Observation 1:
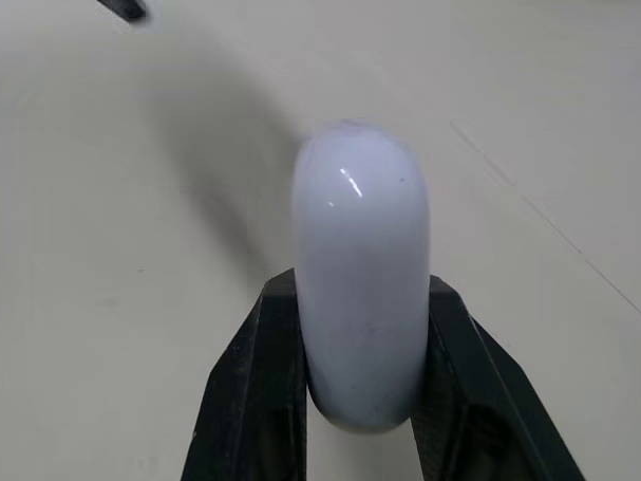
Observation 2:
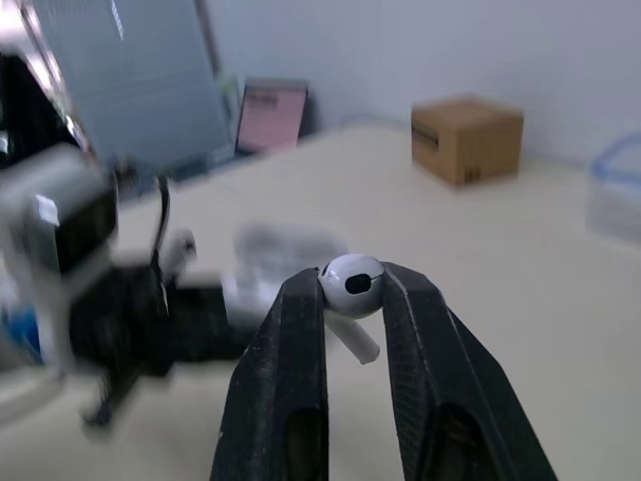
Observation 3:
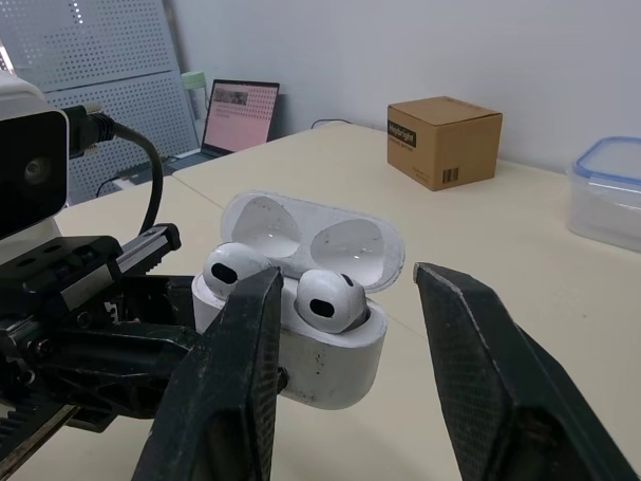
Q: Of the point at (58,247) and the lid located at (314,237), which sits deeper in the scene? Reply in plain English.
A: The point at (58,247) is the more distant one.
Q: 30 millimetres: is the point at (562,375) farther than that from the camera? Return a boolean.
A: True
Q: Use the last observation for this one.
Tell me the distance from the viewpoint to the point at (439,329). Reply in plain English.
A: The camera is 88 millimetres from the point at (439,329).
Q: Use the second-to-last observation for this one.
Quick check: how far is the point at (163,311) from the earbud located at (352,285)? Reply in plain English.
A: Looks like 145 millimetres.
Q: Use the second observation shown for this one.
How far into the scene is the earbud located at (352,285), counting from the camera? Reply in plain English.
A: 95 millimetres, roughly.
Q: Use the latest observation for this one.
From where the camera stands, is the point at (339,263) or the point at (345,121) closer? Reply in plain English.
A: The nearer one is the point at (339,263).
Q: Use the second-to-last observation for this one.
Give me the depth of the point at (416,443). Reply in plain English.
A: The depth is 65 millimetres.
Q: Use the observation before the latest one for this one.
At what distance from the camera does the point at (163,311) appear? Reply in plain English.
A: Close to 208 millimetres.
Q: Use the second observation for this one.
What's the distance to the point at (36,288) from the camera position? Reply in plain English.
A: Its depth is about 180 millimetres.
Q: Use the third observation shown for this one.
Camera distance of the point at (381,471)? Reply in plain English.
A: It's roughly 230 millimetres from the lens.
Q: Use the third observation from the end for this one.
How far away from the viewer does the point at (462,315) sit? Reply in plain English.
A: Around 69 millimetres.
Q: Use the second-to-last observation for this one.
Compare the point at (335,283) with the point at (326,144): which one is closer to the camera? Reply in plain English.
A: The point at (335,283), by the look of it.
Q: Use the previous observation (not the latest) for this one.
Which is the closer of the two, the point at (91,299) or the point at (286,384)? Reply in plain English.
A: The point at (286,384) is the nearer one.
